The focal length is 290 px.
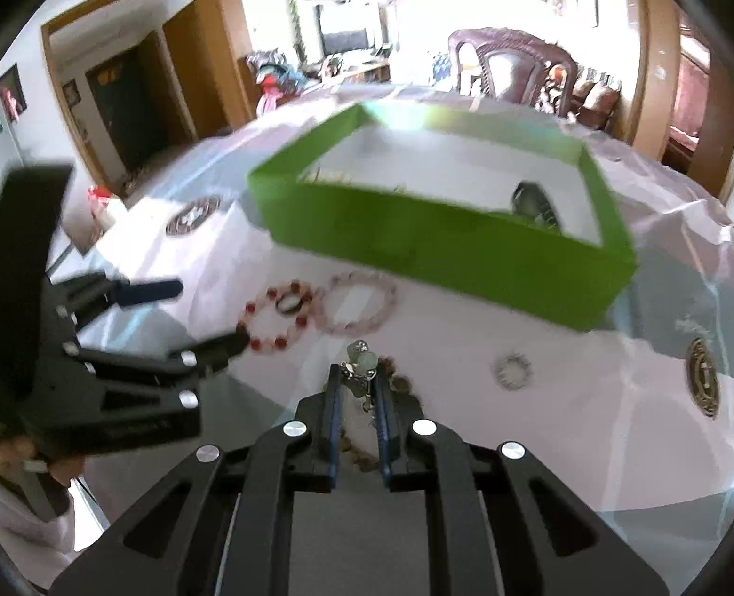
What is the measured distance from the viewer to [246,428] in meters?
0.15

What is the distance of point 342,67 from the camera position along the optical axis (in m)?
2.99

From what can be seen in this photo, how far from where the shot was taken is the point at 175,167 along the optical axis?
102.23 inches

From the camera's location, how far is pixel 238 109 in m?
2.49

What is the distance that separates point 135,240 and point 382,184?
34.5cm

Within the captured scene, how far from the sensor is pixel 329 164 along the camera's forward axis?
0.29 m

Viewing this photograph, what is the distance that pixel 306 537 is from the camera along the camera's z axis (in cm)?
10.9

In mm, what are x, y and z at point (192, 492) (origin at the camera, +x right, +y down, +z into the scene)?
(-40, 45, 46)

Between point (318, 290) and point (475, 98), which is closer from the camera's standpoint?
point (318, 290)

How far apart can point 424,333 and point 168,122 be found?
486.9 centimetres

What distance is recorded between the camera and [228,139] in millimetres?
503

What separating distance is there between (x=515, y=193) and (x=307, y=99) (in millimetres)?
636

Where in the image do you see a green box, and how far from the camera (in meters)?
(438, 233), 0.164 meters

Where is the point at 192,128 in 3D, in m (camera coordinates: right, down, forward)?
(-2.432, -2.393, 3.012)

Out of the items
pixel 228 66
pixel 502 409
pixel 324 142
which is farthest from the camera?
pixel 228 66

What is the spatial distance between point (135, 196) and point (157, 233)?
3.30 metres

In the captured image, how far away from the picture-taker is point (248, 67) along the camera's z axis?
215.7cm

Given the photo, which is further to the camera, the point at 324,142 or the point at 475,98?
the point at 475,98
